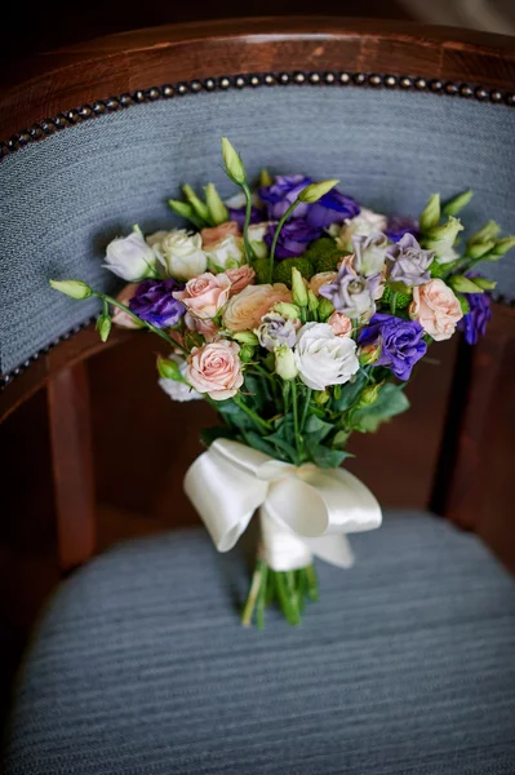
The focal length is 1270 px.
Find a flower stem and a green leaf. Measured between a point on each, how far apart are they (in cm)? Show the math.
Flower stem: at (276, 237), depth ≈ 98.3 cm
Green leaf: at (380, 408), depth ≈ 109.7 cm
Difference across the image ≈ 16.3 cm
Depth difference = 109.7 - 98.3 = 11.4 cm
Straight-line distance = sqrt(difference across the image^2 + depth difference^2) = sqrt(16.3^2 + 11.4^2) = 19.9 cm
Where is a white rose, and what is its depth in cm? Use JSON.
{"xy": [324, 357], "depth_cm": 92.4}
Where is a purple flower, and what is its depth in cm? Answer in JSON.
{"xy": [395, 342], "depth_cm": 95.6}
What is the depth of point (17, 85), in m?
0.964
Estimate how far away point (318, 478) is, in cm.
109.9
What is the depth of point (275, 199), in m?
1.059
